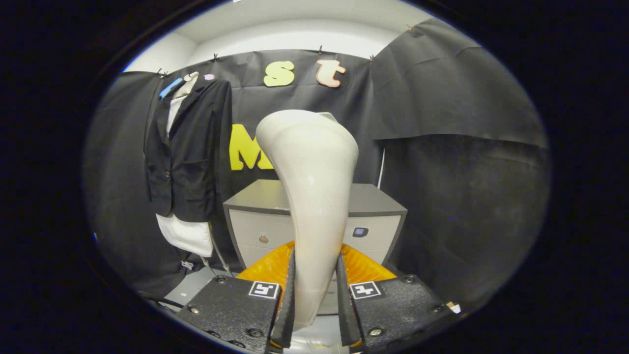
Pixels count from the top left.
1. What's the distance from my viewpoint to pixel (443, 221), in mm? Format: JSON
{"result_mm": 415}
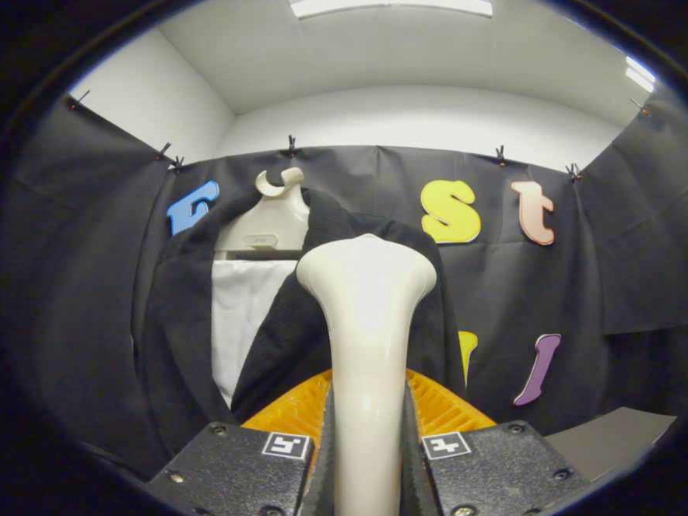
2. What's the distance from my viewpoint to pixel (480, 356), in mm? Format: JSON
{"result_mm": 560}
